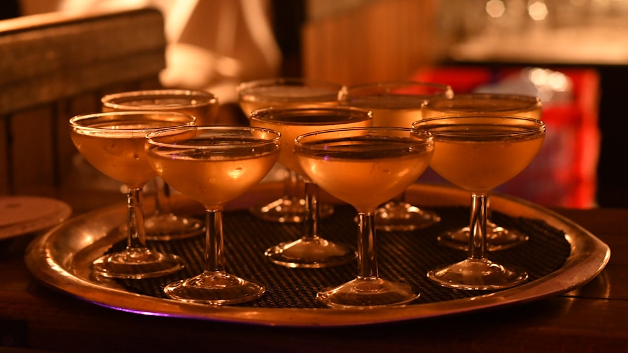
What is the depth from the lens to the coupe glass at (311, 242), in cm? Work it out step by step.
Edges: (311, 106), (311, 268)
True span parallel to the image plane ≈ 12.3 cm
Apparent span = 268 - 106 = 162 px
Focal length ≈ 1470 px
Depth = focal length × true span / apparent span = 1470 × 12.3 / 162 = 111.6 cm
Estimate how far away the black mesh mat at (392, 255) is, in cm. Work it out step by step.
Edges: (115, 281), (561, 266)
True span parallel to the image plane ≈ 33.6 cm
Apparent span = √((561 - 115)² + (281 - 266)²) = 446 px
Depth = focal length × true span / apparent span = 1470 × 33.6 / 446 = 110.7 cm
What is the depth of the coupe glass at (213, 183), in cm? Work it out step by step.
Edges: (213, 125), (213, 305)
True span parallel to the image plane ≈ 12.2 cm
Apparent span = 305 - 125 = 180 px
Depth = focal length × true span / apparent span = 1470 × 12.2 / 180 = 99.6 cm
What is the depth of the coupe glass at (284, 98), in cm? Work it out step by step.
Edges: (289, 78), (289, 221)
True span parallel to the image plane ≈ 12.4 cm
Apparent span = 221 - 78 = 143 px
Depth = focal length × true span / apparent span = 1470 × 12.4 / 143 = 127.5 cm
